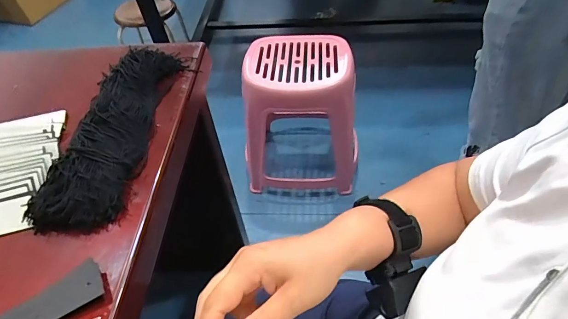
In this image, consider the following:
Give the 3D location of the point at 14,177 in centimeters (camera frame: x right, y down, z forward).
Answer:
(-28.7, 1.9, 38.1)

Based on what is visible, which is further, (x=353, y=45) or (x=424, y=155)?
(x=353, y=45)

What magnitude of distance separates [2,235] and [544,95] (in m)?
0.85

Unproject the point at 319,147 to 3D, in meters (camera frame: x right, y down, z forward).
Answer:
(0.136, -0.045, 1.379)

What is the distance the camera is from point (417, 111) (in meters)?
1.48

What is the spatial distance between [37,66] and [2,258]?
15.66 inches

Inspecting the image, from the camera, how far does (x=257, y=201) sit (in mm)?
1234

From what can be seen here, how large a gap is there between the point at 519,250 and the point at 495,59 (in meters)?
0.60

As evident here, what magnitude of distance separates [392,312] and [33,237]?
35.0 cm

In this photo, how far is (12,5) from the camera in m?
2.19

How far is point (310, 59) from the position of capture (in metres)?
1.04

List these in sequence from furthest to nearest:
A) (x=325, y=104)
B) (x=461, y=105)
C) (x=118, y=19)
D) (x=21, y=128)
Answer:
(x=118, y=19), (x=461, y=105), (x=325, y=104), (x=21, y=128)

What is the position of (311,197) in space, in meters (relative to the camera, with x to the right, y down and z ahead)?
(0.095, 0.131, 1.236)

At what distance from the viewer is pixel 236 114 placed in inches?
55.87

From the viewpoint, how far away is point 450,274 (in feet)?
0.89

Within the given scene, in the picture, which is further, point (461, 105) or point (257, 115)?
point (461, 105)

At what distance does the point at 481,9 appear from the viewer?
2001 mm

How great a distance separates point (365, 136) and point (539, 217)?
1.17 m

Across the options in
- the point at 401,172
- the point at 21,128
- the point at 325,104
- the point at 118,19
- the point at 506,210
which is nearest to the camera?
the point at 506,210

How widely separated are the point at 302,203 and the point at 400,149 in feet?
1.50

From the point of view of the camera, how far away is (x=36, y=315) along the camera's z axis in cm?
29.8

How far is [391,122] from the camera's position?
1.44 metres

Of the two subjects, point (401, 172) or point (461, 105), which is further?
point (461, 105)
